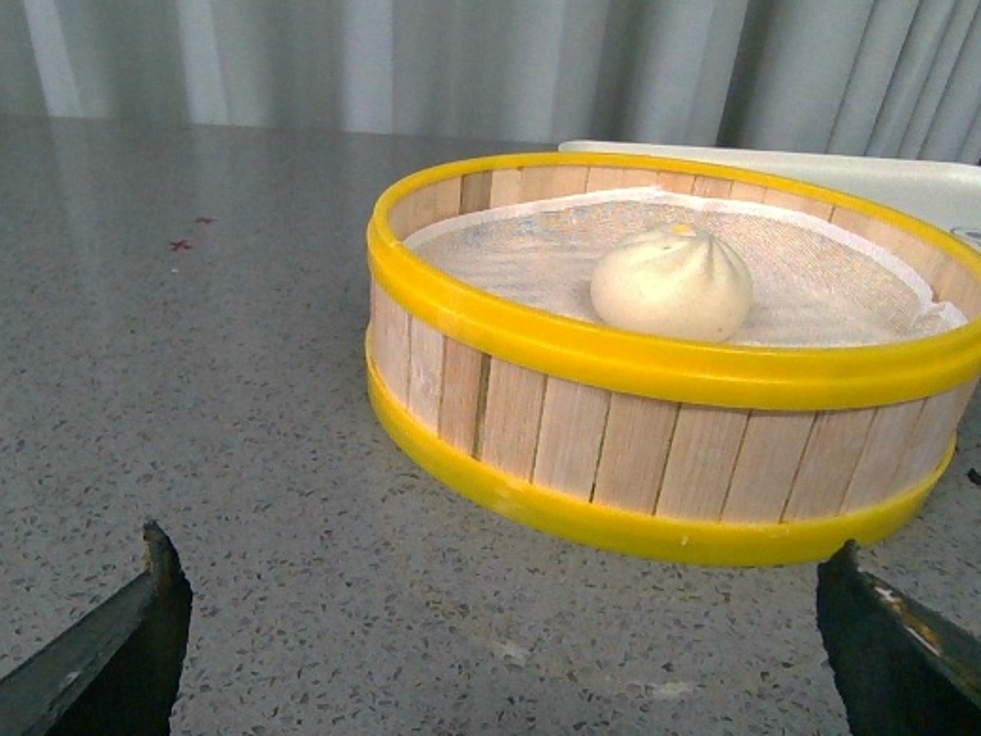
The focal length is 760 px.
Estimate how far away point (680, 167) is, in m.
0.363
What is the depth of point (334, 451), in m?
0.256
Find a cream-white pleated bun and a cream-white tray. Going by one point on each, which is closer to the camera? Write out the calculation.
Cream-white pleated bun: at (674, 280), depth ≈ 26.2 cm
Cream-white tray: at (940, 189), depth ≈ 64.4 cm
Comparison: 26.2 < 64.4
Closer to the camera: cream-white pleated bun
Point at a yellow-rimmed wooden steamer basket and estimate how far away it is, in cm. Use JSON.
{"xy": [657, 444], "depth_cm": 19.9}
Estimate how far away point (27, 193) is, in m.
0.504
